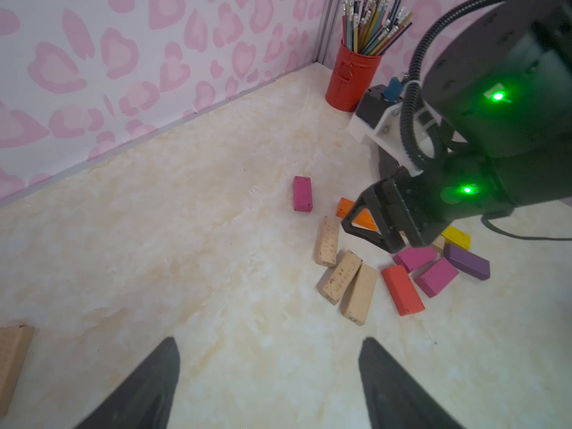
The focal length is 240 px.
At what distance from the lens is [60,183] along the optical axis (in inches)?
13.83

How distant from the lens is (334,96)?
1.855ft

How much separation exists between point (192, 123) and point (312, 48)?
43.2 centimetres

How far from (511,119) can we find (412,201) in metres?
0.099

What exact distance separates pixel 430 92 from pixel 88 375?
1.252 ft

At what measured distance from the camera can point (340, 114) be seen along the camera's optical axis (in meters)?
0.570

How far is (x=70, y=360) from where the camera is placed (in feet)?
0.795

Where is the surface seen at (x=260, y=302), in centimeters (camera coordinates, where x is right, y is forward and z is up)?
(-3.4, 31.0, -10.7)

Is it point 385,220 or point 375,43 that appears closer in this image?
point 385,220

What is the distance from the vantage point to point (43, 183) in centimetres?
36.1

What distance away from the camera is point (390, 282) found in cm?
34.6

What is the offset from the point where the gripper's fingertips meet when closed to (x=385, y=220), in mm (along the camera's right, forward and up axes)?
(99, 136, 44)

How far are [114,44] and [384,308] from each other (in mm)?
530

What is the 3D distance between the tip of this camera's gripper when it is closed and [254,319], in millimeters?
218

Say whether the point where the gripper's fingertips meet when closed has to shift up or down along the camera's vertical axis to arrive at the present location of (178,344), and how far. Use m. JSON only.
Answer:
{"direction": "down", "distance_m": 0.090}

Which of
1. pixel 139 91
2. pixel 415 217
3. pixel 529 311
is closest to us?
pixel 415 217

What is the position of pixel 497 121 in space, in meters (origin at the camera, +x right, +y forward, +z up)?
(0.107, 0.130, 0.045)

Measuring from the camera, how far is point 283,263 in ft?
1.130

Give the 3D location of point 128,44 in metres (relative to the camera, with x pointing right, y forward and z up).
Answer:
(-0.246, 0.356, 0.249)

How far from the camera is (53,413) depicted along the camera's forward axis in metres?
0.219

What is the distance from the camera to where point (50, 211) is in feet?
1.068

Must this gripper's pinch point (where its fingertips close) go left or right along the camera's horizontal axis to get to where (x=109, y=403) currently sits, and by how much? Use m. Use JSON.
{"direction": "left", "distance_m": 0.040}

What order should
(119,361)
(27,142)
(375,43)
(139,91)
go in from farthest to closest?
(375,43), (139,91), (27,142), (119,361)

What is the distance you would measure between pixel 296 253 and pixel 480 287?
0.908ft

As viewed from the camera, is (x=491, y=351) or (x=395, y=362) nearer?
(x=395, y=362)

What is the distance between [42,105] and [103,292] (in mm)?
270

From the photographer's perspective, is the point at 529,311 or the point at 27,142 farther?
the point at 529,311
